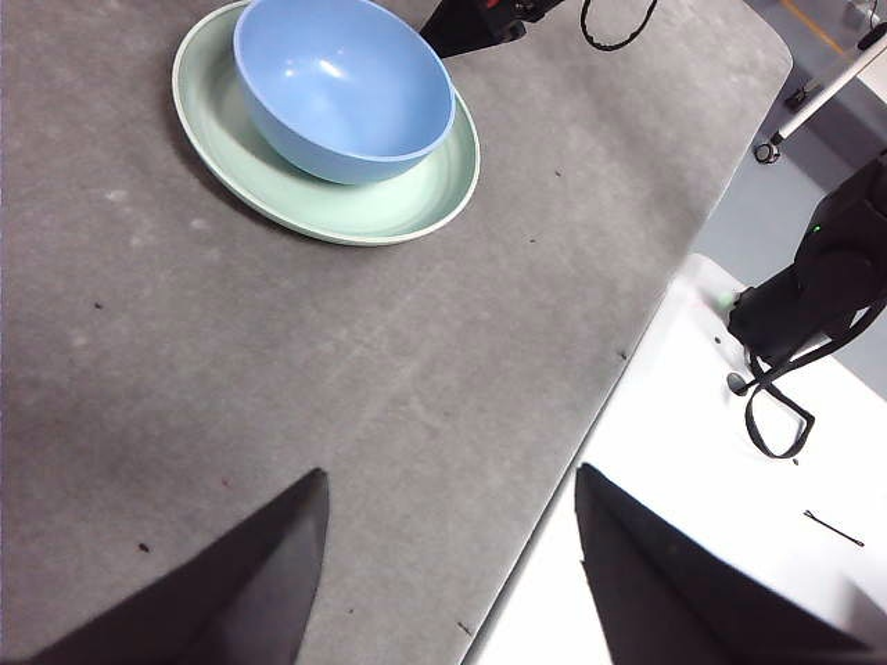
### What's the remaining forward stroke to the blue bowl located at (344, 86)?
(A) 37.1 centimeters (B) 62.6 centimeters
A

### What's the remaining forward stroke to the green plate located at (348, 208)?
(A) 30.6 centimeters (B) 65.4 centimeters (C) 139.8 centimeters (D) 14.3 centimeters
A

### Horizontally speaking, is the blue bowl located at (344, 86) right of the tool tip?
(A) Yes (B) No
B

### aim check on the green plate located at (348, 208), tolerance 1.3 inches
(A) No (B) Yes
A

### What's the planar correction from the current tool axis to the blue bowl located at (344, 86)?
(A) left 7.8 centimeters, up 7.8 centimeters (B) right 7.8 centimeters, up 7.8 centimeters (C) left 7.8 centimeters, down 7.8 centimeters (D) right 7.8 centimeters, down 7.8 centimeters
A

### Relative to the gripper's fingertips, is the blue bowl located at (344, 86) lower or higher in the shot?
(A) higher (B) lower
A

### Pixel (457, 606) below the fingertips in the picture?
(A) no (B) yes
B

